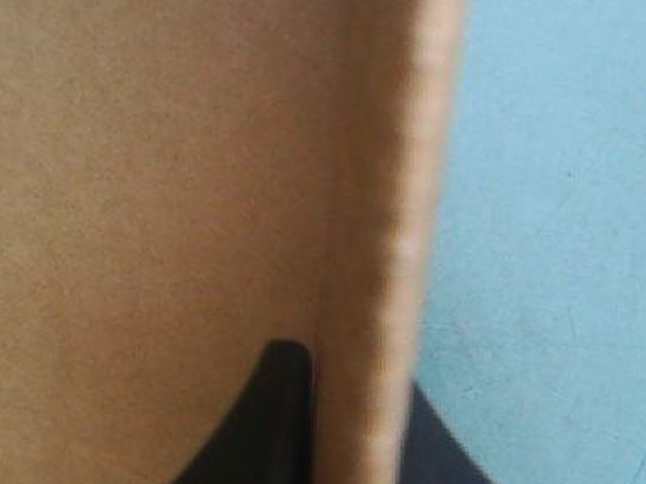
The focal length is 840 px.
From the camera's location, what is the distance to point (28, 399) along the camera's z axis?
0.634 ft

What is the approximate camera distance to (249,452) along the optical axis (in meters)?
0.09

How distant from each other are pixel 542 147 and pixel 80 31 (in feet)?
0.67

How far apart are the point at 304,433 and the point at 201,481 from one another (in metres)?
0.02

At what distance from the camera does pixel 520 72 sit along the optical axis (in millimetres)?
321

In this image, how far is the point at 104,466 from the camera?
0.650 feet

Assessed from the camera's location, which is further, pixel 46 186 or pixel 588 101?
pixel 588 101

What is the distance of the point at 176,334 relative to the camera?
18.8 cm

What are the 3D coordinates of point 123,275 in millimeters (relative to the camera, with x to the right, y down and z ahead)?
(-43, 7, 183)

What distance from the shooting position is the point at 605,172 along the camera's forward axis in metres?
0.32

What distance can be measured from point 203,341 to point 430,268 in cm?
14.7

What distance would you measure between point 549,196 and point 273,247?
6.70 inches

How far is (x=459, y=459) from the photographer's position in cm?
9.0

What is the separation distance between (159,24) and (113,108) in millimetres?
20

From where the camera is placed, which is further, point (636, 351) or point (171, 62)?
point (636, 351)

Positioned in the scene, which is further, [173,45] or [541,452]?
[541,452]

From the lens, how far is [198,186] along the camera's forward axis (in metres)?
0.18

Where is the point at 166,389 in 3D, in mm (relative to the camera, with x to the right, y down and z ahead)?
(-35, 33, 192)

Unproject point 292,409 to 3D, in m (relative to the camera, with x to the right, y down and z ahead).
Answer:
(-0.004, 0.019, 0.098)

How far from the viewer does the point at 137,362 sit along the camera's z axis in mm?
190
